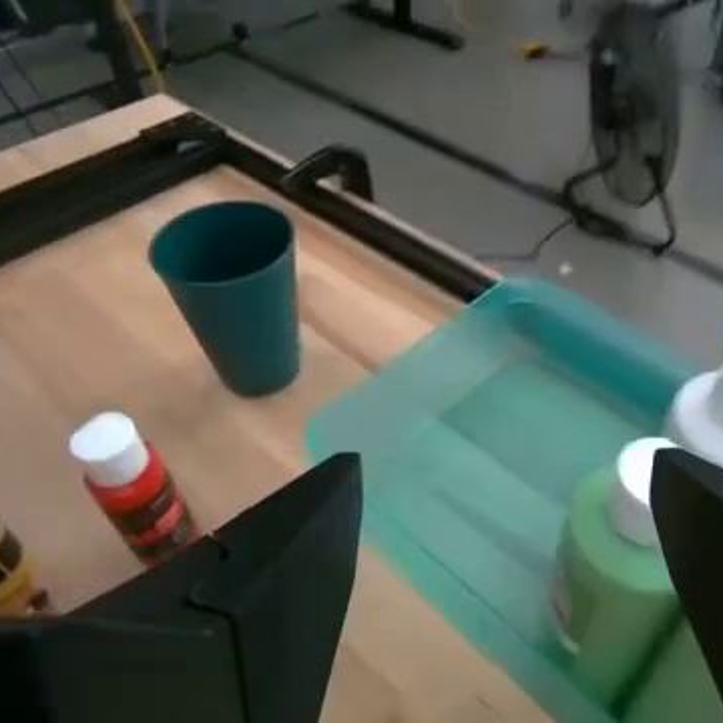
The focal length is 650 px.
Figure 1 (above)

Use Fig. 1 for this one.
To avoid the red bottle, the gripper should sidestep right.
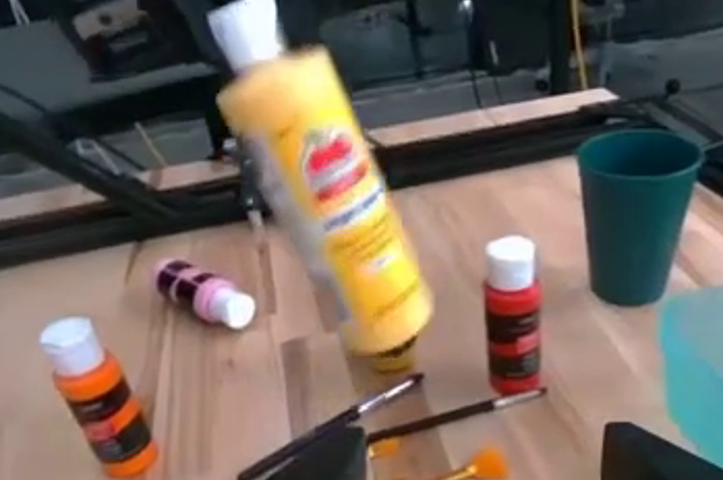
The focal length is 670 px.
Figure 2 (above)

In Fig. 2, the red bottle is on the right.
